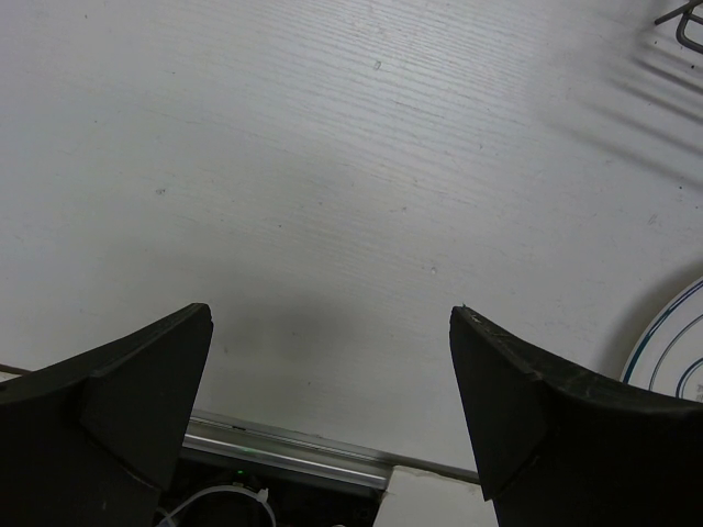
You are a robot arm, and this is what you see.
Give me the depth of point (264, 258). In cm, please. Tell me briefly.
Depth: 26.4cm.
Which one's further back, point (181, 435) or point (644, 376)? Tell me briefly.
Point (644, 376) is further.
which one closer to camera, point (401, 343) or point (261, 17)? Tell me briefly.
Closer: point (261, 17)
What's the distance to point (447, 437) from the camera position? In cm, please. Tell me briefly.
Approximately 29.9cm.
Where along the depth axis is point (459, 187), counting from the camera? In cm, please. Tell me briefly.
26.0cm from the camera.
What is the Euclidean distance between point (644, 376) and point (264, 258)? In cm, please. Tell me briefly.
roughly 27.0cm
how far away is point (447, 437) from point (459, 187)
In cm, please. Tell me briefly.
Estimated: 17.2cm.
